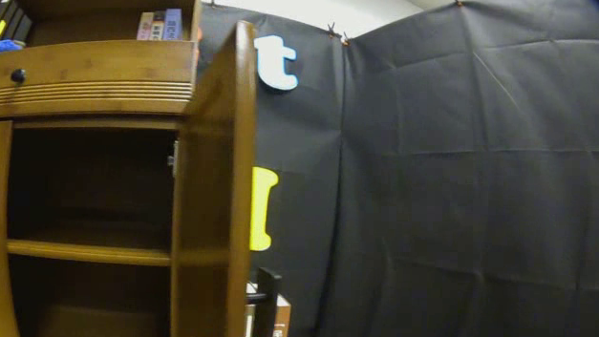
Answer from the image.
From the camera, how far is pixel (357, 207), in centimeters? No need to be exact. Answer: 110 cm, roughly.
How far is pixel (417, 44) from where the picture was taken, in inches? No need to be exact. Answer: About 38 in.
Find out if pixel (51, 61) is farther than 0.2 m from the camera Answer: Yes
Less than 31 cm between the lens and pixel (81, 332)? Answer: No
